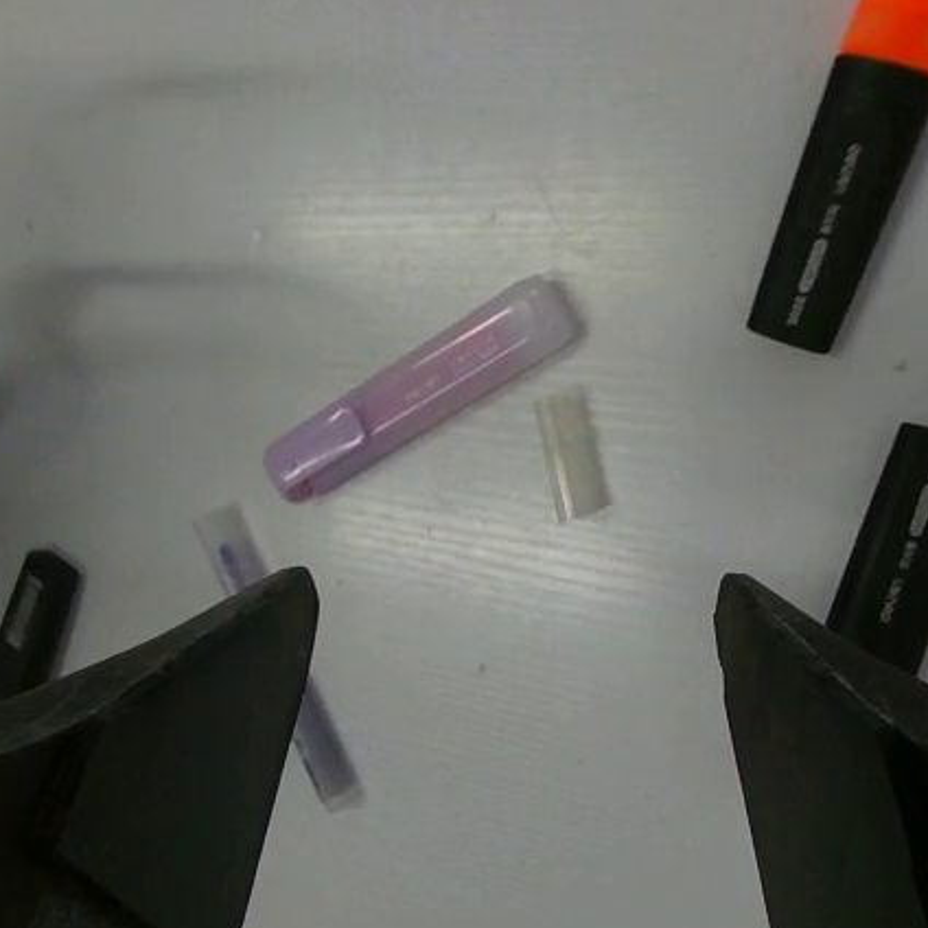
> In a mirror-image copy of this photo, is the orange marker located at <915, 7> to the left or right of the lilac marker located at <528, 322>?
left
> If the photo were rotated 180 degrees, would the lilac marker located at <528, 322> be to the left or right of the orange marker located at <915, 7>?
right
